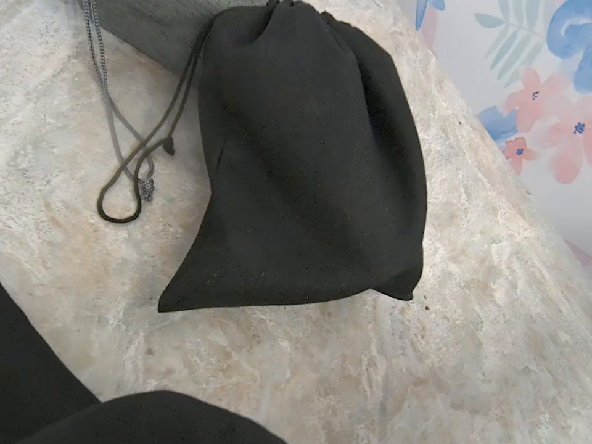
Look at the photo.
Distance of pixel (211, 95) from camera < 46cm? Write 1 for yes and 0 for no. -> 1
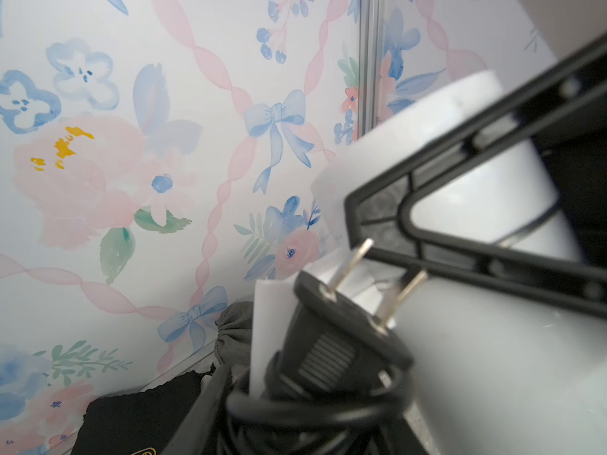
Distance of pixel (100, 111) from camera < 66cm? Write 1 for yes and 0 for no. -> 1
